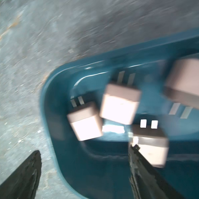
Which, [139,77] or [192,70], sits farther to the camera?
[139,77]

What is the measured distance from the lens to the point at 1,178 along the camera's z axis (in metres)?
0.274

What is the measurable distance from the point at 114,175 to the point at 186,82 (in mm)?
141

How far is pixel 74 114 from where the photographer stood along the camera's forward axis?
0.158 meters

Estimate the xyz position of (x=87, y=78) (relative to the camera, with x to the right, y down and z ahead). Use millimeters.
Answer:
(-19, -30, 171)

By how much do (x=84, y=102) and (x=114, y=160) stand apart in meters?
0.101

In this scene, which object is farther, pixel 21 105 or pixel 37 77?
pixel 21 105

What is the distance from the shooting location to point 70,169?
0.507ft

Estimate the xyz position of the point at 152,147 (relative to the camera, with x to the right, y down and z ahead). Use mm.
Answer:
(66, 57, 155)

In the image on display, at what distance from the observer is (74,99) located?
182 mm

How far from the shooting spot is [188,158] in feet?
0.569

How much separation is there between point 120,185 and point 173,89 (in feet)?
0.423

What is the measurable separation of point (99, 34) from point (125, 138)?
15.3 cm

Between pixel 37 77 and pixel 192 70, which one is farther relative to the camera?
pixel 37 77

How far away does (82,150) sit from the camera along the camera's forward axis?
0.195 m

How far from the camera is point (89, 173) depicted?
0.564 feet

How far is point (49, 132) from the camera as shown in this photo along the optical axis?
133 mm
